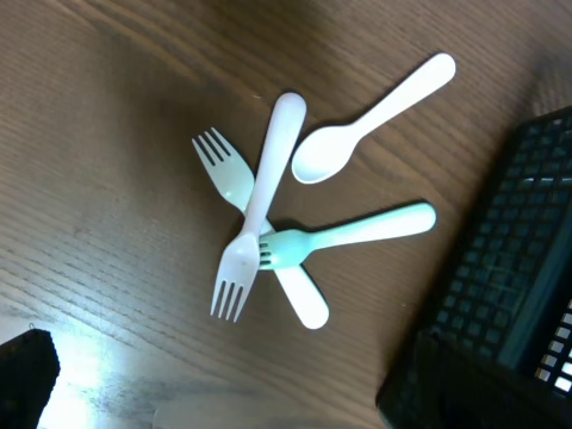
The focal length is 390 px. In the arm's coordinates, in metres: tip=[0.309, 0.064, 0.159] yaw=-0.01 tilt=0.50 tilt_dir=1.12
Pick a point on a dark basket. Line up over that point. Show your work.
Dark basket: at (516, 305)
Going straight down, the gripper lands at: (171, 262)
Gap right in the picture ≈ 0.197 m
Gap up in the picture ≈ -0.021 m
Picture right, in the arm's axes = (cos(yaw), sin(yaw)) = (cos(-0.01), sin(-0.01)) = (1.000, -0.010)
Picture up, in the arm's axes = (-sin(yaw), cos(yaw)) = (0.010, 1.000)
Move = gap right × picture right + gap up × picture up = 0.197 × (1.000, -0.010) + (-0.021) × (0.010, 1.000) = (0.197, -0.023) m
Goal = tip + move = (0.309, 0.064) + (0.197, -0.023) = (0.506, 0.041) m
Distance to move = √(0.197² + (-0.023)²) = 0.198 m
Lined up before the move (within 0.02 m)? 0.198 ≥ 0.02, so no
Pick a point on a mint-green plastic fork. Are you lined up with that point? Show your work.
Mint-green plastic fork: at (288, 246)
Going straight down, the gripper lands at: (171, 262)
Gap right in the picture ≈ 0.078 m
Gap up in the picture ≈ 0.011 m
Picture right, in the arm's axes = (cos(yaw), sin(yaw)) = (cos(-0.01), sin(-0.01)) = (1.000, -0.010)
Picture up, in the arm's axes = (-sin(yaw), cos(yaw)) = (0.010, 1.000)
Move = gap right × picture right + gap up × picture up = 0.078 × (1.000, -0.010) + 0.011 × (0.010, 1.000) = (0.078, 0.010) m
Goal = tip + move = (0.309, 0.064) + (0.078, 0.010) = (0.387, 0.074) m
Distance to move = √(0.078² + 0.010²) = 0.079 m
Lined up (within 0.02 m)? 0.079 ≥ 0.02, so no
